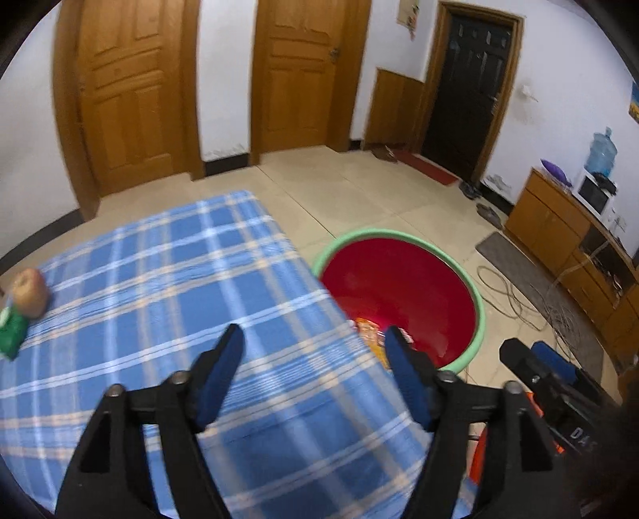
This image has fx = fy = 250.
In this photo, does the surface at (299, 145) lie less than 200 inches from the point the shot was taken from? Return a boolean.
true
is the surface at (362, 301) closer than 9 inches to the camera
Return a boolean.
false
Who is nearer to the camera, the surface at (448, 393) or the surface at (511, 302)?
the surface at (448, 393)
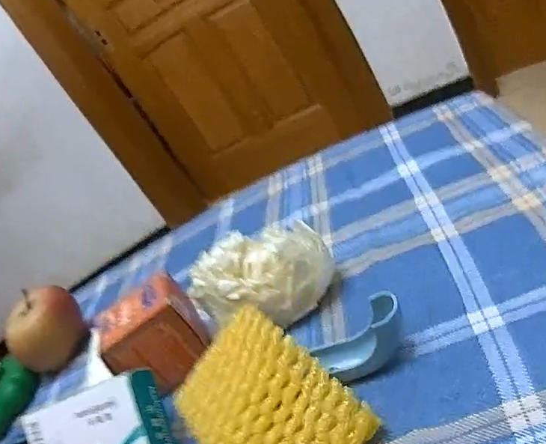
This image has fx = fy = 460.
In this photo, does the surface at (274, 8) lie less than 100 inches from the point the shot was taken from? Return a boolean.
true
is the surface at (520, 207) closer than 4 inches to the camera
Return a boolean.
false
Who is nearer to the camera, the surface at (98, 160) or the surface at (301, 437)?
the surface at (301, 437)
